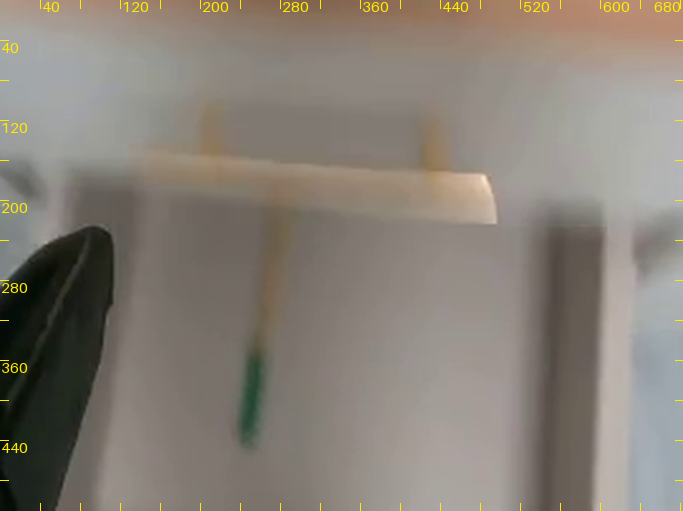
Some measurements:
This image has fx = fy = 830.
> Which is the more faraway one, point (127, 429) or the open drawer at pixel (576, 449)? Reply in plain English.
Looking at point (127, 429) and the open drawer at pixel (576, 449), the one further back is point (127, 429).
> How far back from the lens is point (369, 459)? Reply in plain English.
The estimated depth of point (369, 459) from the camera is 56.7 cm.
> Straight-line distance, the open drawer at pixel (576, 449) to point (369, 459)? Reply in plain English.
A string stretched from the open drawer at pixel (576, 449) to point (369, 459) would measure 14.6 cm.
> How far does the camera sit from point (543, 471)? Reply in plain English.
Seen from the camera, point (543, 471) lies at a depth of 55.5 cm.
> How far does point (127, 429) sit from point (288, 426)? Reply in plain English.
The distance of point (288, 426) from point (127, 429) is about 11.4 cm.
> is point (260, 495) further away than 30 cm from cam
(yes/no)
yes
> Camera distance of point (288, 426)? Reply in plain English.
Point (288, 426) appears at a camera distance of 57.4 cm.
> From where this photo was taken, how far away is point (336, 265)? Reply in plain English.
Point (336, 265) has a depth from the camera of 58.6 cm.
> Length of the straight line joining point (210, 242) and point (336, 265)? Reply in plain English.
Point (336, 265) lies at a distance from point (210, 242) of about 9.2 cm.
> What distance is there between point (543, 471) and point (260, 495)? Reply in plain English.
Going straight from point (543, 471) to point (260, 495) covers 19.5 cm.
